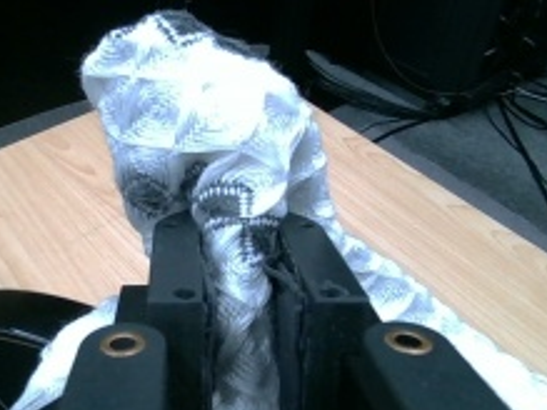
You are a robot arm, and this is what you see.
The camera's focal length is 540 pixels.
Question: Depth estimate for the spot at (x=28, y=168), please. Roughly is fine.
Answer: 49 cm.

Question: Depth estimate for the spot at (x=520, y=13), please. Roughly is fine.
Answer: 176 cm.

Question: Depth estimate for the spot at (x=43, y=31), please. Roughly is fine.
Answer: 115 cm.

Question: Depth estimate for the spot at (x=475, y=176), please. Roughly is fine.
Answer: 159 cm.

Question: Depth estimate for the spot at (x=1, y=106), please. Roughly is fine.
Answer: 118 cm.

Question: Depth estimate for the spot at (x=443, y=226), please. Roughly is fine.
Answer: 49 cm.

